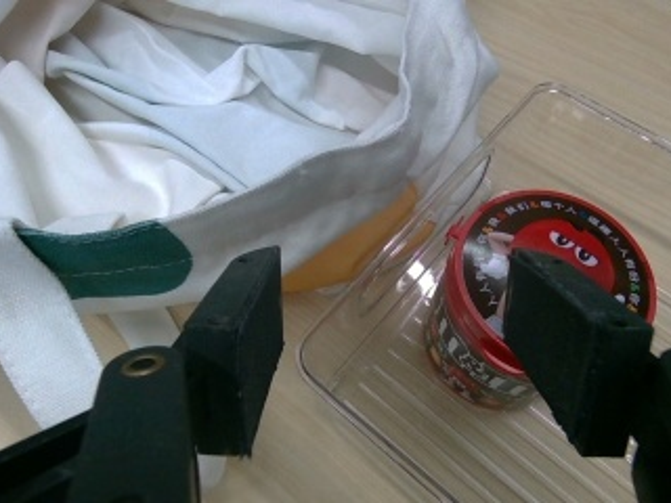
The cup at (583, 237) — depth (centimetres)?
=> Looks like 14.7 centimetres.
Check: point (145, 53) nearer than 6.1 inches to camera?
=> No
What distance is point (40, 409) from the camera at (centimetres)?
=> 13.8 centimetres or so.
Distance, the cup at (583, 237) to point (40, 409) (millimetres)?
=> I get 177 millimetres.
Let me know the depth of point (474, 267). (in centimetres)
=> Point (474, 267) sits about 14.5 centimetres away.
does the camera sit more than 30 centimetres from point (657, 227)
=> No
